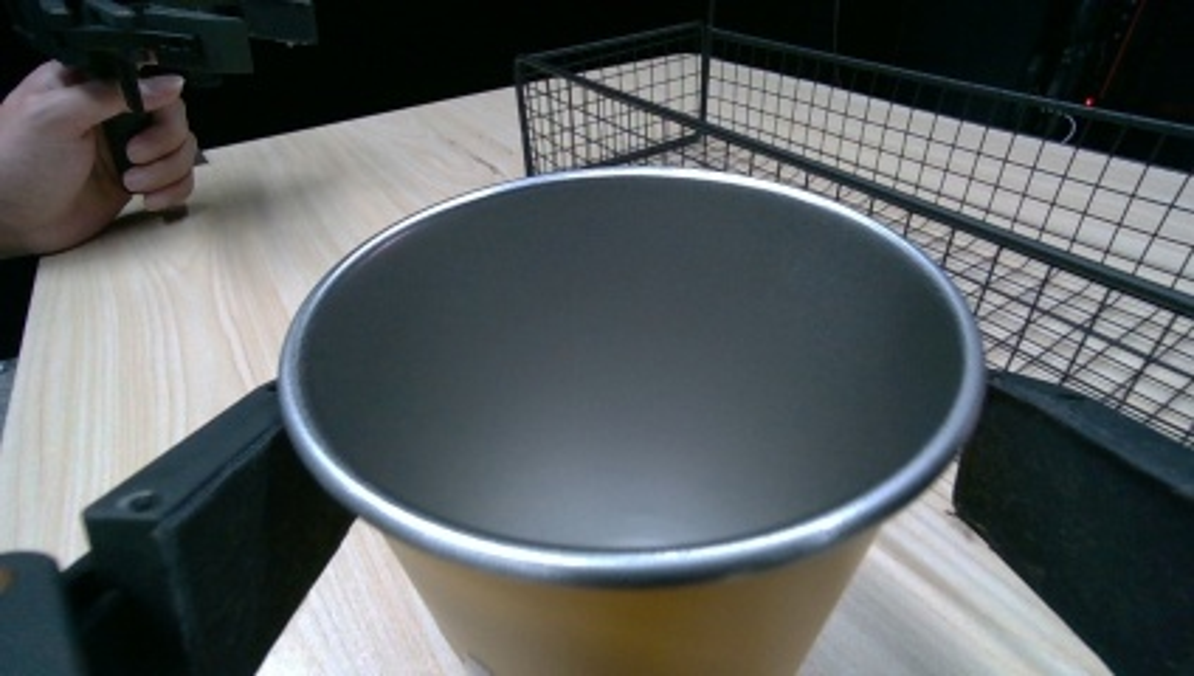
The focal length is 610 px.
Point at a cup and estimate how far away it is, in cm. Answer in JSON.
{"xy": [632, 373], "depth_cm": 12.7}
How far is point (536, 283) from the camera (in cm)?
11.8
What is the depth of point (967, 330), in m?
0.06
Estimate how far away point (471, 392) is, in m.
0.11
